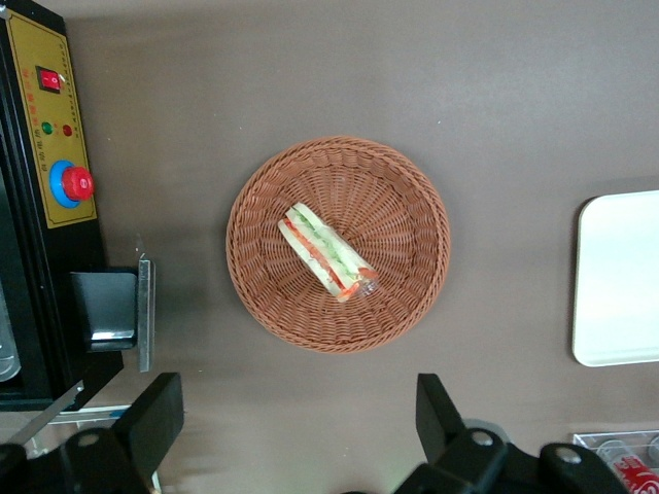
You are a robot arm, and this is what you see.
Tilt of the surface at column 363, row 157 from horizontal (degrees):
60
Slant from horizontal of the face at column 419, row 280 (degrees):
60
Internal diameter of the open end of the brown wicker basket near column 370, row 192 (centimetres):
27.3
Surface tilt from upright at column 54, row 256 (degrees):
4
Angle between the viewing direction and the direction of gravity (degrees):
14
